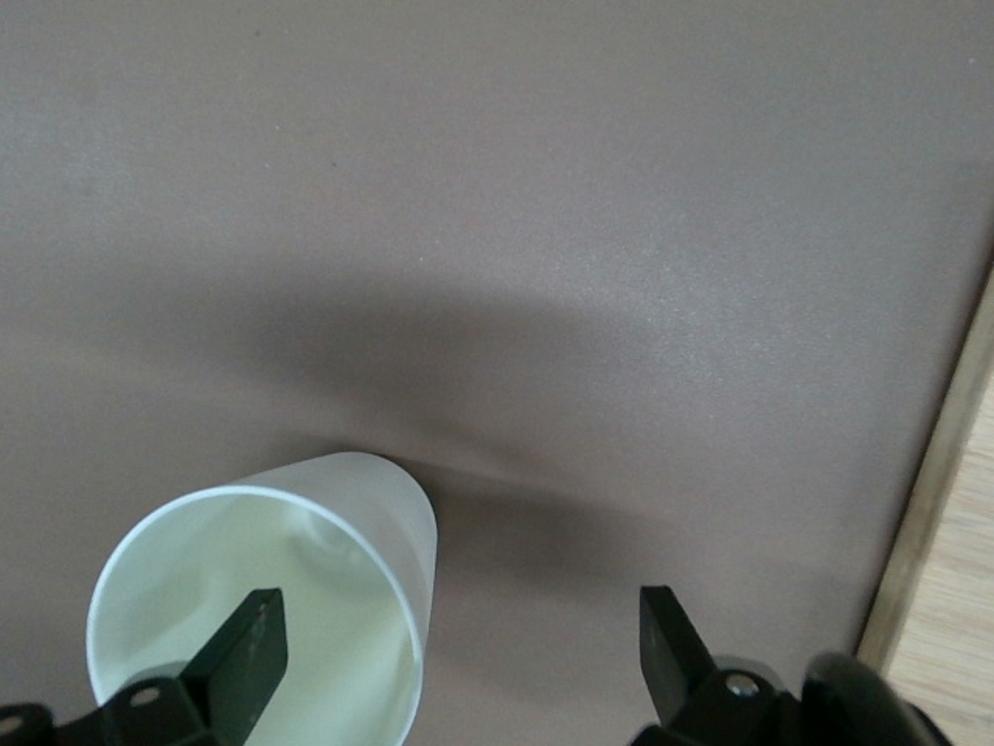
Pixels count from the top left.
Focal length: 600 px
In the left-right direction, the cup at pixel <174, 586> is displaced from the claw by 7.2 centimetres to the left.
